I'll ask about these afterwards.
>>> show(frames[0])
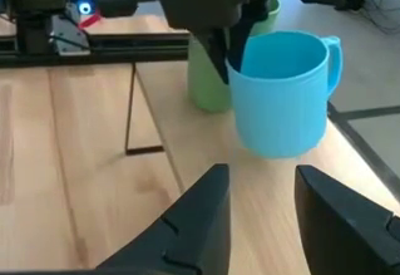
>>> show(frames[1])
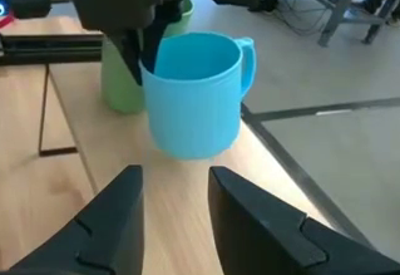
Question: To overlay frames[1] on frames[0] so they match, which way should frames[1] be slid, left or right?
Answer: right

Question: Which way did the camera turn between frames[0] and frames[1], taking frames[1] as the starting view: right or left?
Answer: left

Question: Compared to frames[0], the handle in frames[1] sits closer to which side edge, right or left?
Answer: left

